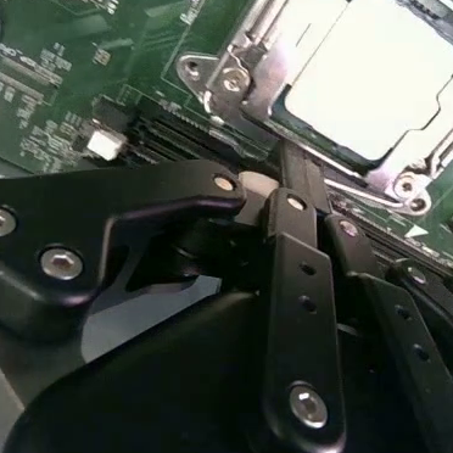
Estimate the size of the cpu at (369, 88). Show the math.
Physical span ≈ 4.5 cm
Edges: (331, 141), (420, 19)
Apparent span = sqrt((420 - 331)^2 + (141 - 19)^2) = 151 px
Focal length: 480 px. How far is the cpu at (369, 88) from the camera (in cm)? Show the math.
Distance = focal length * physical span / apparent span = 480 * 4.5 / 151 = 14.3 cm
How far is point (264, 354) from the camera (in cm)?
6.9
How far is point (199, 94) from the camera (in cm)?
15.5
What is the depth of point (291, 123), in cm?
15.8
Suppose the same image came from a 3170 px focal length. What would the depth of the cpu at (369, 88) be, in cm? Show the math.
Distance = focal length * physical span / apparent span = 3170 * 4.5 / 151 = 94.5 cm
